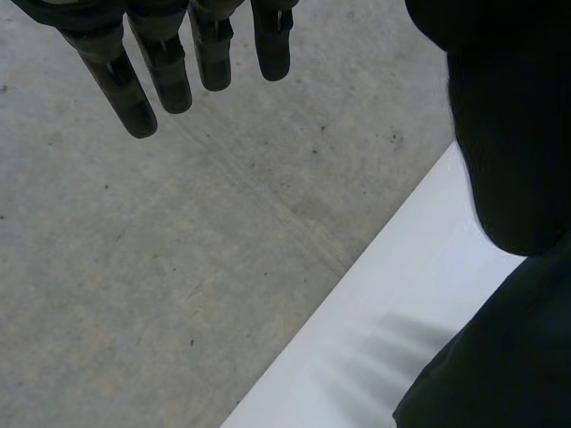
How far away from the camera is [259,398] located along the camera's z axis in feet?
1.440

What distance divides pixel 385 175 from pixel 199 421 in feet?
1.410

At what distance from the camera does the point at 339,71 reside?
0.566 meters

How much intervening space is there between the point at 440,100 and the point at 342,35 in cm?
19.3

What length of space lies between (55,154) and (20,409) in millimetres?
307

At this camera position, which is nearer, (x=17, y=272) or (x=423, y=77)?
(x=17, y=272)

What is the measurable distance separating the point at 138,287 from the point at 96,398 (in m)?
0.140

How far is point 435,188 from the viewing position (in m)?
0.506

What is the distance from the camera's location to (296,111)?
0.542 m

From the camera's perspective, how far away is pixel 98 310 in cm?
45.2

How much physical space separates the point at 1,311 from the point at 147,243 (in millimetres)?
180

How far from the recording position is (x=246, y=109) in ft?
1.721

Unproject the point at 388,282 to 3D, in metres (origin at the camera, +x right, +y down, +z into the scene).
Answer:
(0.116, 0.077, 0.412)

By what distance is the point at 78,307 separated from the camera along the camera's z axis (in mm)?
446

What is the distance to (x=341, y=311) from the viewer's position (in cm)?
45.0

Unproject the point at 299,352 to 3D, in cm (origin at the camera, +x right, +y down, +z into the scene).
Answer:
(1.7, 17.2, 45.3)

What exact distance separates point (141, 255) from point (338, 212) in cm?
27.7

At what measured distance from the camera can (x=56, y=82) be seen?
0.469m

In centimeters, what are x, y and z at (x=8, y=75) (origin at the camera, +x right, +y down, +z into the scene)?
(-34.6, -17.3, 45.7)
